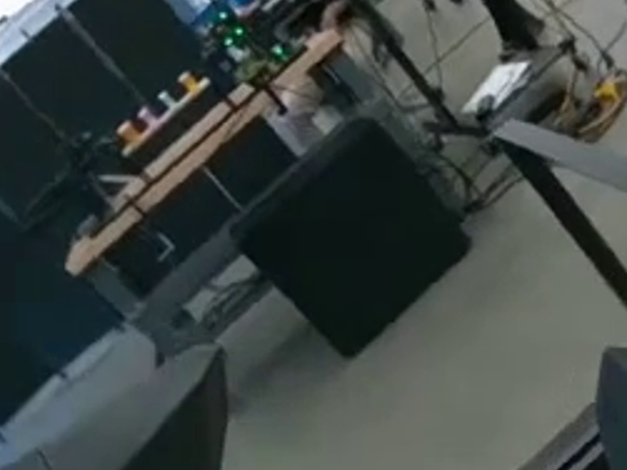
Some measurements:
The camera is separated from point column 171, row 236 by 9.3 ft.
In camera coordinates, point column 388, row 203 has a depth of 8.2 ft.
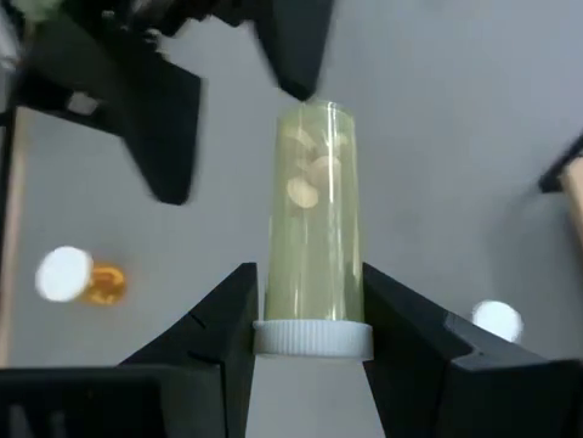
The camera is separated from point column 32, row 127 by 1.5 ft.
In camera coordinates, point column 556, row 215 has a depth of 1.1 ft.
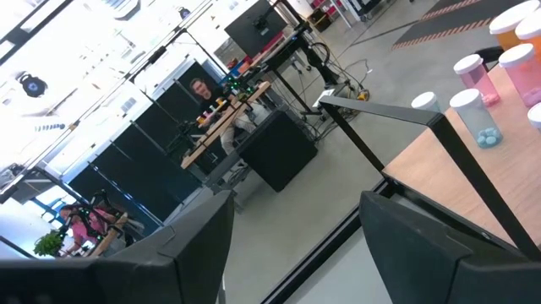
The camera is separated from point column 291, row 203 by 7.0 ft.
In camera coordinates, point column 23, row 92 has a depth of 10.2 ft.
